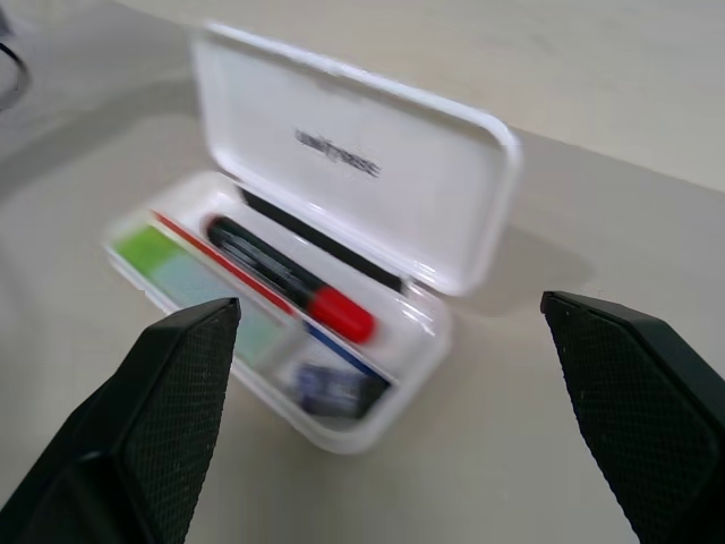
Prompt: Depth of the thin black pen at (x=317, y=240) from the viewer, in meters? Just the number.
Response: 0.27

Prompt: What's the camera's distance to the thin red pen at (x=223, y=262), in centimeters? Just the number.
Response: 25

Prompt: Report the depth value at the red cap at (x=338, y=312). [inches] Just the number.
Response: 9

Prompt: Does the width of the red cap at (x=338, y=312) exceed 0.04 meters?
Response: No

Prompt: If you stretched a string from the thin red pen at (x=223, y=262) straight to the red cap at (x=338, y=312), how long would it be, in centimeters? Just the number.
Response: 7

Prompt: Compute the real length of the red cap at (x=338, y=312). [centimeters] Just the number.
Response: 3

